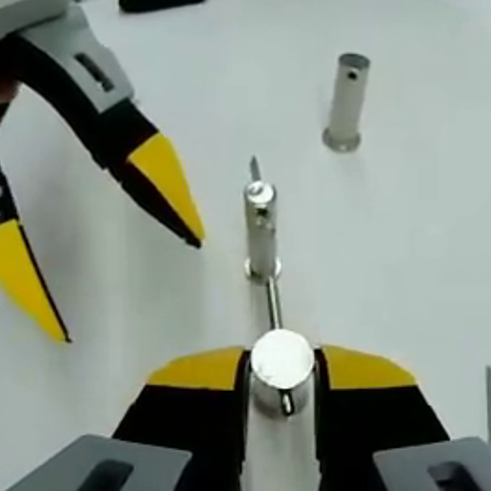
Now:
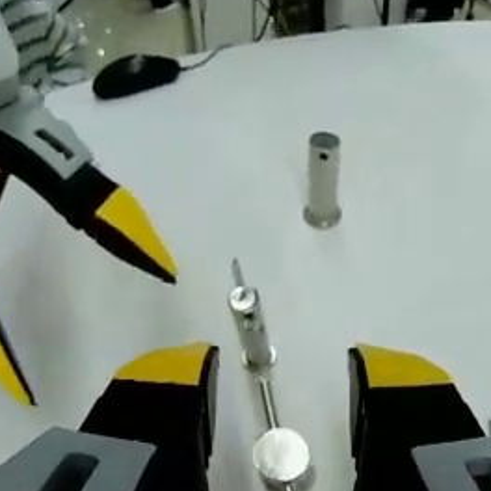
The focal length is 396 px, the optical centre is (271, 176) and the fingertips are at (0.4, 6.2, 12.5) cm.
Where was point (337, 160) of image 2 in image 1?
[364, 83]
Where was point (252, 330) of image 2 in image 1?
[263, 228]
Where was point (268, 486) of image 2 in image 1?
[262, 406]
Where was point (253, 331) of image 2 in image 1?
[264, 231]
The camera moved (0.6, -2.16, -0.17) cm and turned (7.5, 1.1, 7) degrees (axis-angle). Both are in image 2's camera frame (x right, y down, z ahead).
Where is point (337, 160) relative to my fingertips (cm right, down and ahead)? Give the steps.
Match in image 1: (364, 83)
Lens distortion: too large to triangulate
Depth ~ 23.4 cm
Right of the camera = (x - centre x) * depth / focal length = (337 - 271) * 23.4 / 396 = 3.9 cm
Down from the camera = (y - centre y) * depth / focal length = (160 - 176) * 23.4 / 396 = -0.9 cm
From the fingertips = (right, down, depth) - fingertips = (3.9, -0.9, 23.4) - (0.4, 6.2, 12.5) = (3.5, -7.1, 10.9) cm
Between the fingers? no
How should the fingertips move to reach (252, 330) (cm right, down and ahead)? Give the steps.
Match in image 1: (263, 228)
Lens distortion: too large to triangulate
Depth ~ 15.8 cm
Right of the camera ~ -0.8 cm
Down from the camera ~ 6.5 cm
From the fingertips = (right, down, depth) - fingertips = (-0.8, 6.5, 15.8) - (0.4, 6.2, 12.5) = (-1.2, 0.3, 3.3) cm
Between the fingers? no
